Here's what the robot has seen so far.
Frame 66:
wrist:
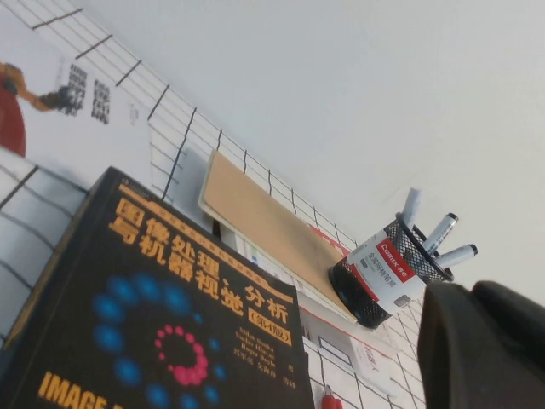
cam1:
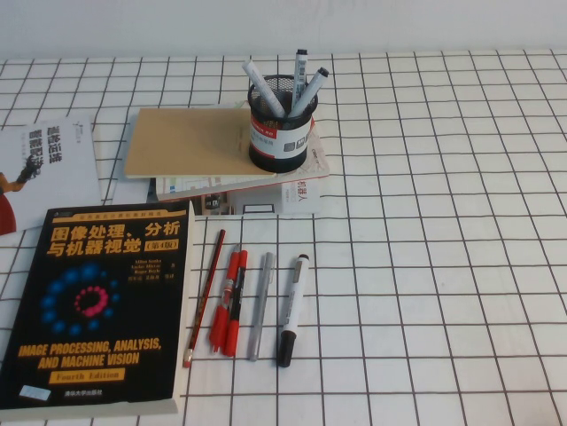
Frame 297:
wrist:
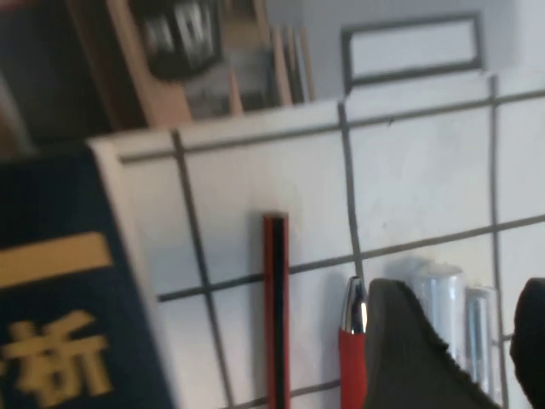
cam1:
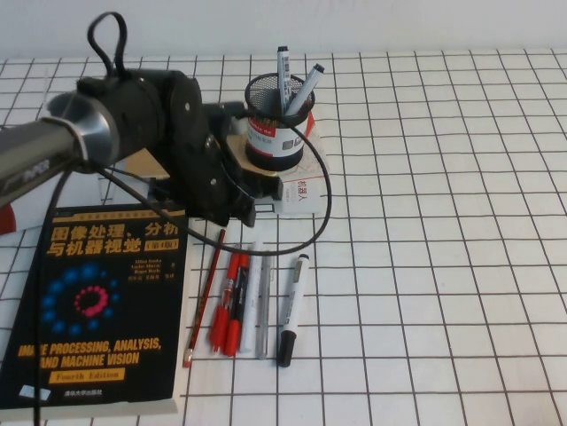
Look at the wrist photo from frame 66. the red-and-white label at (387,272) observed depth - 20.5 inches
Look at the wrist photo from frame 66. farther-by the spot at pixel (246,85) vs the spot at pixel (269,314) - 12.6 inches
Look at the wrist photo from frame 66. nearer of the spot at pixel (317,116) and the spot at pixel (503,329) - the spot at pixel (503,329)
